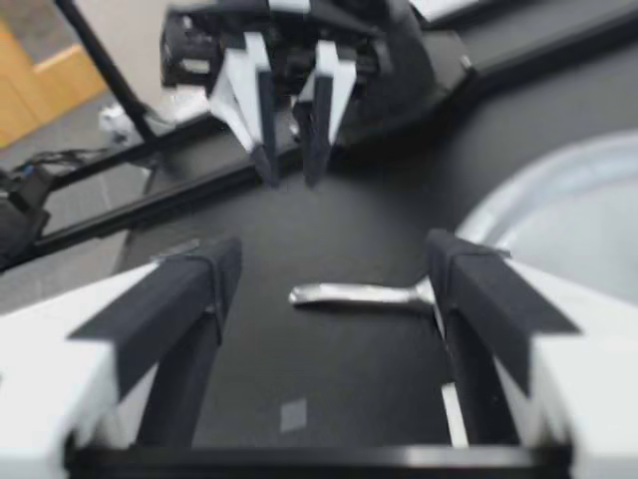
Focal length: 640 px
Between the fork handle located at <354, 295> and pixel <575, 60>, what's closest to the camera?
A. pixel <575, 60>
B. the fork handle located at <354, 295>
B
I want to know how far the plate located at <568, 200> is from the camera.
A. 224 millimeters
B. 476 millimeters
B
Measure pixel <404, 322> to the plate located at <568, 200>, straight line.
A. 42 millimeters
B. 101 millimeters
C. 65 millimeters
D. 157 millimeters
D
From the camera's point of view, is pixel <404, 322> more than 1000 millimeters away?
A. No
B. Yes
A
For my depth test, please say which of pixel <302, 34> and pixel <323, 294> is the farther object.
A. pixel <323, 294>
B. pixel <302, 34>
A
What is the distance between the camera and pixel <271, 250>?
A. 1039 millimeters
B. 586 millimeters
B
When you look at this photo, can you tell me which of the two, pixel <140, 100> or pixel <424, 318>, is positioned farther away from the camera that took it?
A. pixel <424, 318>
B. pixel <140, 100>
B
